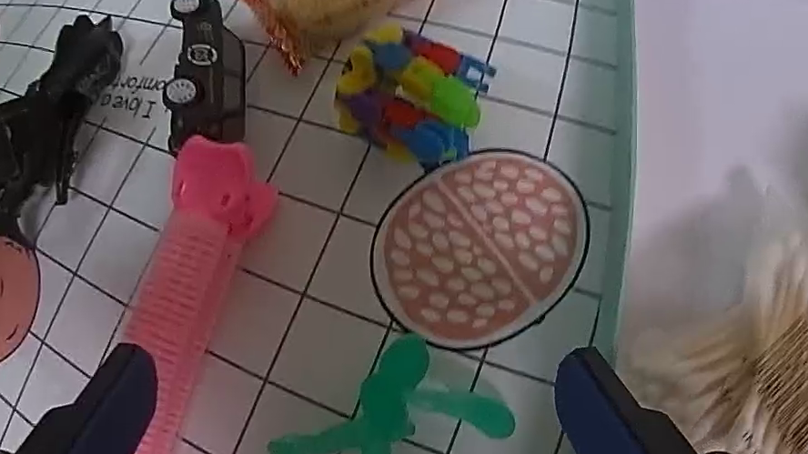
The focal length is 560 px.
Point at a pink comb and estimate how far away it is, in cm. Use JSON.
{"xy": [222, 206], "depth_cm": 16.2}
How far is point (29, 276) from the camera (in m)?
0.20
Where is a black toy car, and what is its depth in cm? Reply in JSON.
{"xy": [202, 96], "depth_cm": 17.8}
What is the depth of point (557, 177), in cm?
17.4
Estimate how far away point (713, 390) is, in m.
0.10
